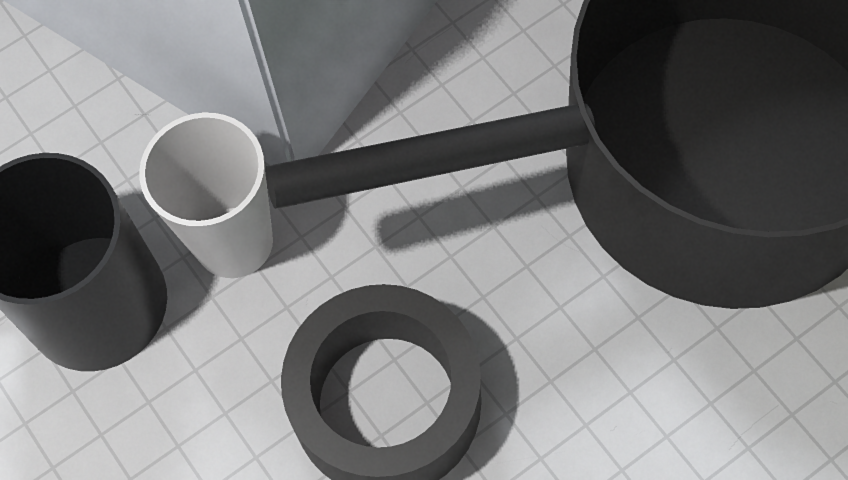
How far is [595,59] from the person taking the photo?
2.784 feet

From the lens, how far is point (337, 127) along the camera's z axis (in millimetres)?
868

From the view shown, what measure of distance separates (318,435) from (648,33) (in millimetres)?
331

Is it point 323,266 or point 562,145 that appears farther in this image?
point 323,266

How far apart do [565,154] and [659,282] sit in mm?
102

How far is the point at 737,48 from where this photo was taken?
876 mm

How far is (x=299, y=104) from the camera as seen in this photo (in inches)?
31.37

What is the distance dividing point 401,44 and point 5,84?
251 mm

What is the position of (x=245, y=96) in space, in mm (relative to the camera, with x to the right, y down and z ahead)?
(-99, -79, 785)

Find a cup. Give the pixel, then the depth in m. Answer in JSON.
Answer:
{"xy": [209, 186], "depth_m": 0.823}

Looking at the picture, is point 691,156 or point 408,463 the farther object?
point 691,156

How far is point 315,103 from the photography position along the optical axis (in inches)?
32.15

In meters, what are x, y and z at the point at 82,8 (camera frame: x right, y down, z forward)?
(-0.200, -0.136, 0.830)

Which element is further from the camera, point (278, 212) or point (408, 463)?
point (278, 212)

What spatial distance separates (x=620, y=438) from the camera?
2.591 ft

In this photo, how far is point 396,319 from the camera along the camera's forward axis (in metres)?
0.78

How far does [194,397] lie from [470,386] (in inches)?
6.52

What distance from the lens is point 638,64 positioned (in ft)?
2.87
